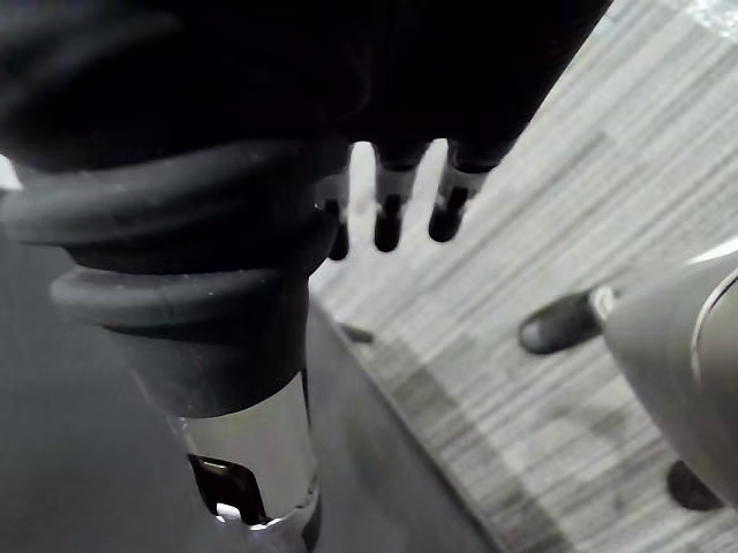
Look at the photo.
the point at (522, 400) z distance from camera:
55 cm
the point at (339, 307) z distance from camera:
70 cm
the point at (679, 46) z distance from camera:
51 cm
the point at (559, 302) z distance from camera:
54 cm
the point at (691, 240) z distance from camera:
48 cm
